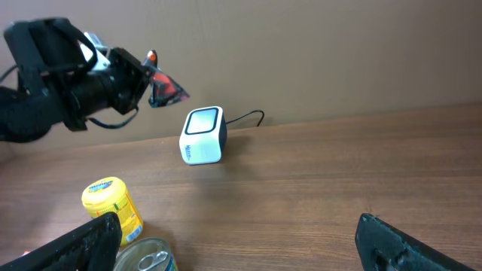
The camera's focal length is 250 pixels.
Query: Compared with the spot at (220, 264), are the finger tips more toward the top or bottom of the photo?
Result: Top.
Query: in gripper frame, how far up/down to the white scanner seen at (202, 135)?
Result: Down by 14.5 centimetres.
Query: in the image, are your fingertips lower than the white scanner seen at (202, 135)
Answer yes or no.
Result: Yes.
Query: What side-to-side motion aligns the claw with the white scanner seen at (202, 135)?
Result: Left by 7.8 centimetres.
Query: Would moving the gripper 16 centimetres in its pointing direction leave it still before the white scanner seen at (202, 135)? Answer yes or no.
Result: Yes.
